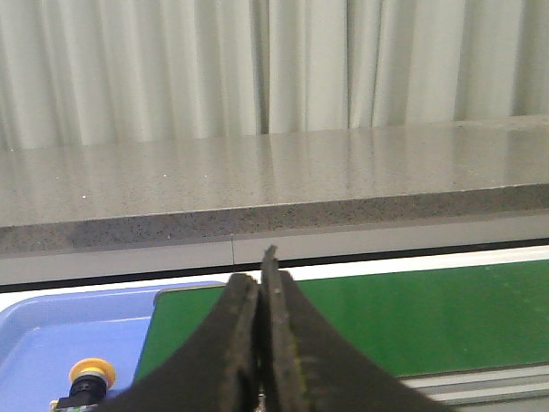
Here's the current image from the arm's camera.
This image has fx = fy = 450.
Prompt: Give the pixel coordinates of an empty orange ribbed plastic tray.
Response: No empty orange ribbed plastic tray in view, so I can't say.

Prompt: Does the TCP fall short of the button near (89, 382) after 30 cm along its heading? True or false?
Response: false

Prompt: Where in the image can you see the blue tray?
Response: (24, 354)

